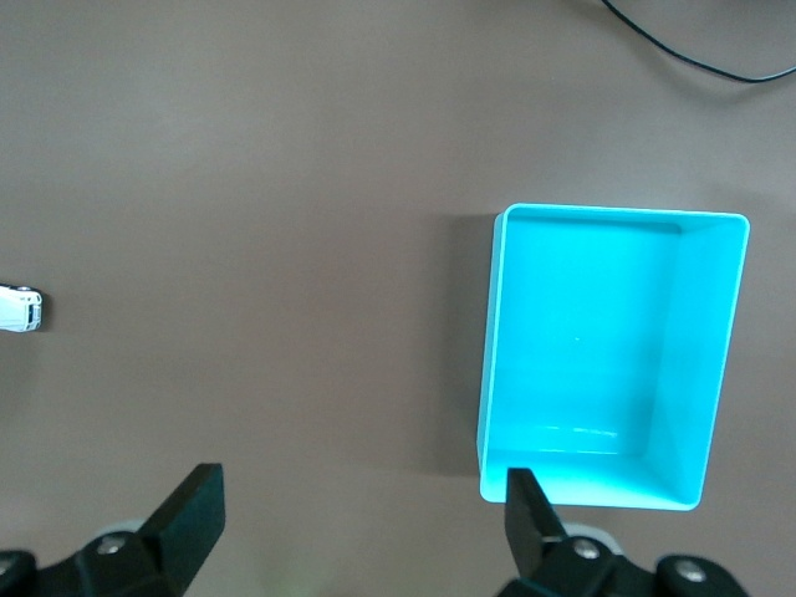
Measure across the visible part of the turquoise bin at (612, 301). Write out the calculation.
Actual size ≈ 25.0 cm
Edge pixels: (486, 347), (724, 367)
Size in the image = √((724 − 486)² + (367 − 347)²) = 239 px
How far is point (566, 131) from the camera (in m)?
0.55
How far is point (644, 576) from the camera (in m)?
0.10
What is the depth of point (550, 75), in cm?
54.1
